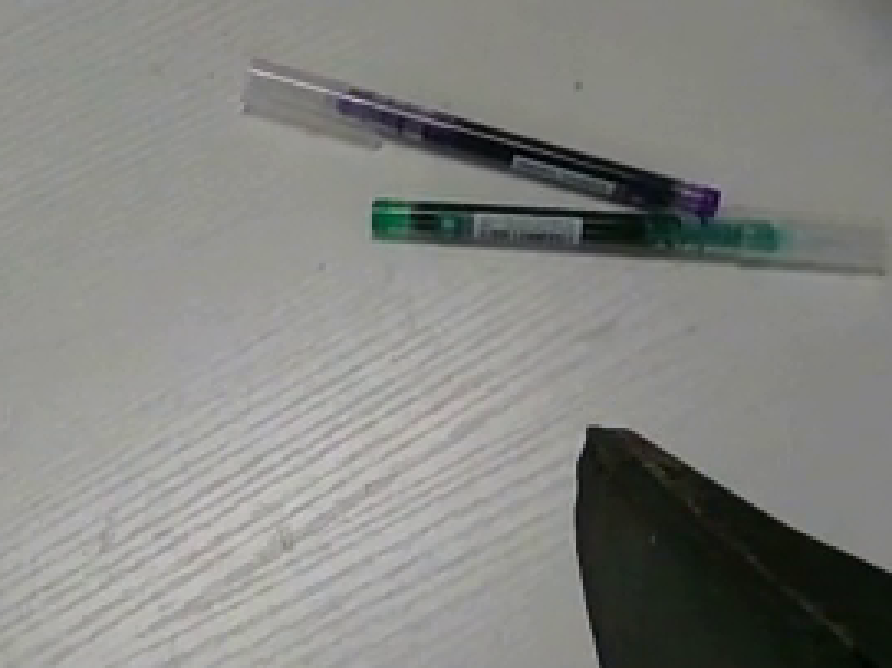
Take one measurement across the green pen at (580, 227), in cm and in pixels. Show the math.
Actual span: about 14.3 cm
Edges: (373, 213), (888, 250)
Apparent span = sqrt((888 - 373)^2 + (250 - 213)^2) = 516 px
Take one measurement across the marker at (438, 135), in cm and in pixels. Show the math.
Actual span: about 14.0 cm
Edges: (249, 85), (716, 210)
Apparent span = sqrt((716 - 249)^2 + (210 - 85)^2) = 483 px
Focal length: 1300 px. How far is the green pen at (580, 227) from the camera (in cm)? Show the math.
Distance from the camera = focal length * actual span / apparent span = 1300 * 14.3 / 516 = 36.0 cm
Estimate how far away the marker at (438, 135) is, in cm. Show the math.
Distance from the camera = focal length * actual span / apparent span = 1300 * 14.0 / 483 = 37.7 cm
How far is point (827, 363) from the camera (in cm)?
34.7
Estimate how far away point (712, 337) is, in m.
0.353
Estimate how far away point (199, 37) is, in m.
0.404
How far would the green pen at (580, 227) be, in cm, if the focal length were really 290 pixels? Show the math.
Distance from the camera = focal length * actual span / apparent span = 290 * 14.3 / 516 = 8.0 cm
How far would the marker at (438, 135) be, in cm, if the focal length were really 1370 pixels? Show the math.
Distance from the camera = focal length * actual span / apparent span = 1370 * 14.0 / 483 = 39.7 cm
